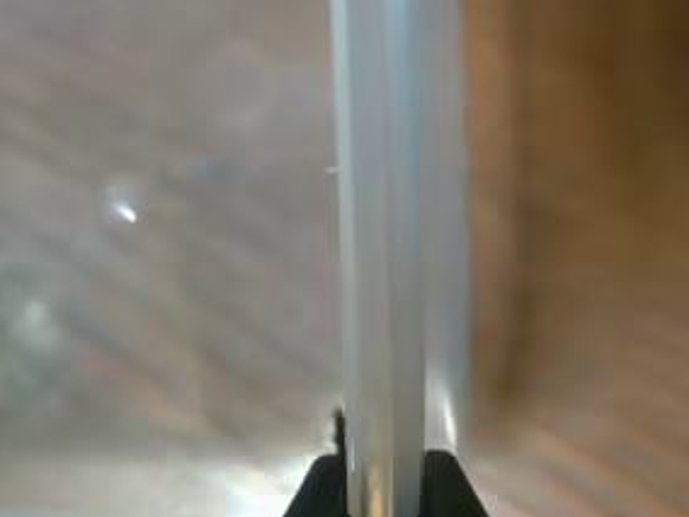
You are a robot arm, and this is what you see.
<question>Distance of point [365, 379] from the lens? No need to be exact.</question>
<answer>20 centimeters.</answer>
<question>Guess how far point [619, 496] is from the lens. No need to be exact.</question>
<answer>19 centimeters.</answer>
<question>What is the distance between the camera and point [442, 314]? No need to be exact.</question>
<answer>20 centimeters.</answer>
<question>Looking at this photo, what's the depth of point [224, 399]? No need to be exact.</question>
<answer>21 centimeters.</answer>
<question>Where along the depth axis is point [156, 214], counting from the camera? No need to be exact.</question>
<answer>22 centimeters.</answer>
